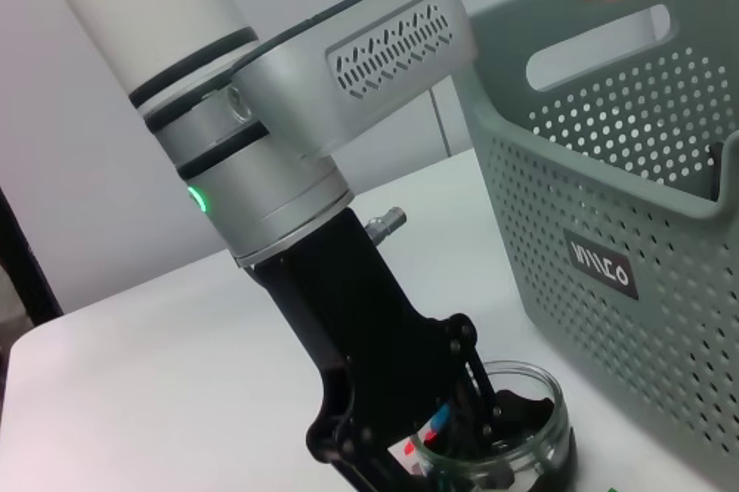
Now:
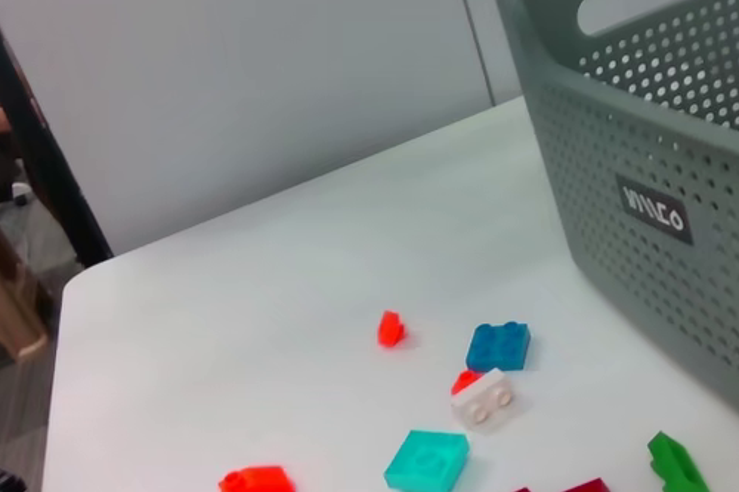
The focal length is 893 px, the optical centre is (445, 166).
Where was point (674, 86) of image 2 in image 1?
[622, 139]
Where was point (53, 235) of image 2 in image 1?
[4, 290]
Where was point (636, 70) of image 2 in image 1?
[584, 123]
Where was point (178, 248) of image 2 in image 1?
[128, 305]
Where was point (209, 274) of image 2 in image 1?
[159, 331]
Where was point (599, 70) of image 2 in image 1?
[548, 124]
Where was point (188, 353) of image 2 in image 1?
[136, 415]
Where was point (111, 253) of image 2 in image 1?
[61, 310]
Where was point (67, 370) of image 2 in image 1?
[11, 434]
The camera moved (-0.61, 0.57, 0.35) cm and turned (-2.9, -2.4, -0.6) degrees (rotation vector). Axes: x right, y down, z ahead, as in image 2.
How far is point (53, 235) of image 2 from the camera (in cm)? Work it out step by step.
Same point in image 1: (4, 290)
Lens distortion: small
With the camera's turn undone = (4, 290) rotated by (2.9, 2.4, 0.6) degrees = (51, 238)
Parallax in y = 238 − 235 = 3 px, too small to triangulate
Depth by eye ≈ 288.9 cm
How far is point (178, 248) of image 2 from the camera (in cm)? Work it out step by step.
Same point in image 1: (128, 305)
Lens distortion: small
With the camera's turn undone = (128, 305) rotated by (2.9, 2.4, 0.6) degrees = (170, 254)
Parallax in x = 170 − 178 = -8 px, too small to triangulate
Depth by eye ≈ 77.8 cm
